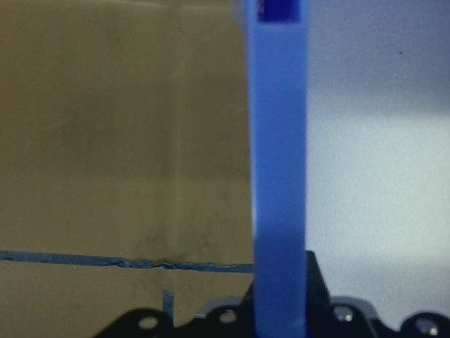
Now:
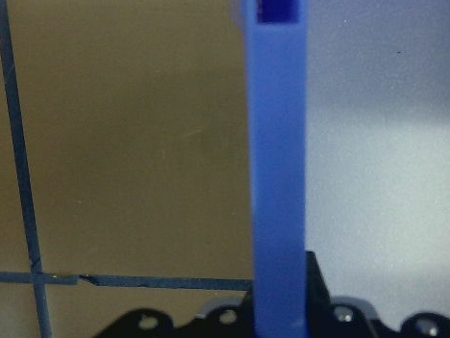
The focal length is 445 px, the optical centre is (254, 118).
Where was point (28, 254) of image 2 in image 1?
out of view
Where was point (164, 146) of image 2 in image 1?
[32, 137]
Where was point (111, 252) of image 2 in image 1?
out of view
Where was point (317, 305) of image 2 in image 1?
on the gripper
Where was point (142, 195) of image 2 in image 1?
[10, 180]
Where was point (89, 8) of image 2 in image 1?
out of view
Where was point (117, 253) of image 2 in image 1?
out of view
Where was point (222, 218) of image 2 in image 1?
[83, 204]
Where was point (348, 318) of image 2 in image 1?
on the gripper
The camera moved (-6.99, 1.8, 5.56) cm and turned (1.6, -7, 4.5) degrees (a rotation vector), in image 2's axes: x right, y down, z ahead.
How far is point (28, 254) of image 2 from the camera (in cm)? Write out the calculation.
Match in image 1: out of view, so can't triangulate
Depth ≈ 36.7 cm
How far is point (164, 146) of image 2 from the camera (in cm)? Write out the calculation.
Match in image 1: (32, 137)
Lens distortion: small
Corrected for the turn = (32, 137) rotated by (-1.6, 7, -4.5) degrees = (98, 163)
Shift in x = 98 - 164 = -66 px
Pixels from centre = 98 - 254 = -156 px
Depth = (focal length × move right - pixels from centre × move ahead) / shift = (445 × (-6.99) - (-156) × 5.56) / (-66) = (-3110.55 - (-867.36)) / (-66) = -2243.19 / (-66) = 34.0 cm
